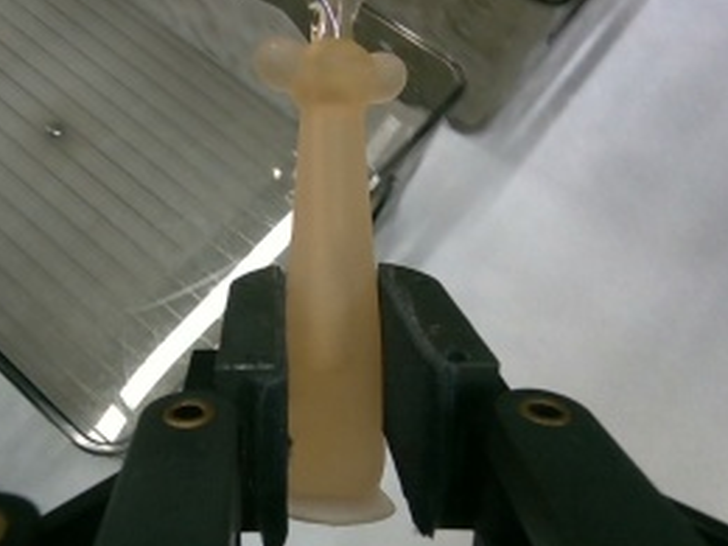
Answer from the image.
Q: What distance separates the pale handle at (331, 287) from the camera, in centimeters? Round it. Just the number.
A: 8
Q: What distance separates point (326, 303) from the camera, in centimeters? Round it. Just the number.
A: 8
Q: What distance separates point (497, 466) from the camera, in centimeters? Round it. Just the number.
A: 7
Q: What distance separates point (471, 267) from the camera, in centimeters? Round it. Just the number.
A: 25
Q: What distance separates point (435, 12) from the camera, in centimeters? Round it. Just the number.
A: 24
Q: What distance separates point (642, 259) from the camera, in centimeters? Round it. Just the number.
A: 27
